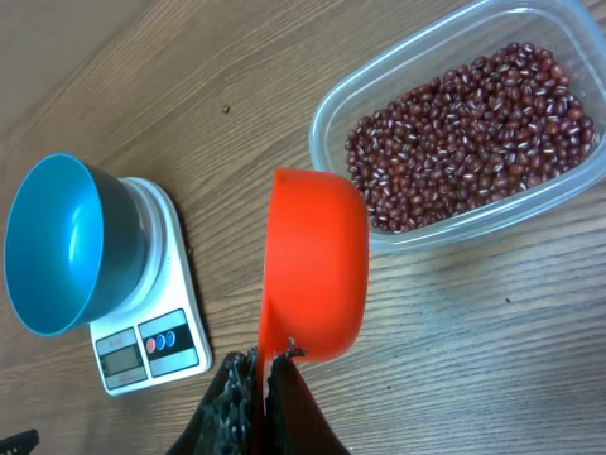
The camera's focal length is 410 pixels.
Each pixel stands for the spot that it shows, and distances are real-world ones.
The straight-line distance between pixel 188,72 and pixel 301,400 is 43.4 centimetres.
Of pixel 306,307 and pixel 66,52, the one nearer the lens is pixel 306,307.
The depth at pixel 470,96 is 26.0 centimetres.
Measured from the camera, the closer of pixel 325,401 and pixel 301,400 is pixel 301,400.
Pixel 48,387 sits 50.5 centimetres from the camera.
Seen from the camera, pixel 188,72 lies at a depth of 43.6 centimetres.
